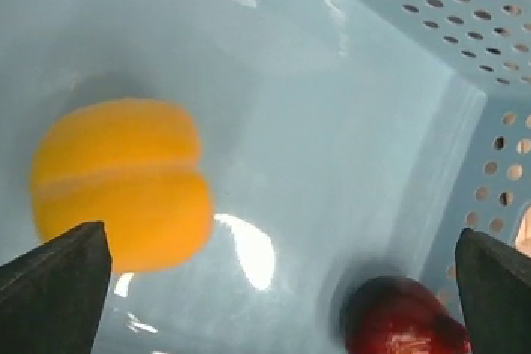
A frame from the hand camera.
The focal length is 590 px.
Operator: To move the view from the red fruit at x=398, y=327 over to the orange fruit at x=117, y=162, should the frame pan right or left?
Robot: Left.
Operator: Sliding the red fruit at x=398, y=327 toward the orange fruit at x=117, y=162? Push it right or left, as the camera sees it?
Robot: Left.
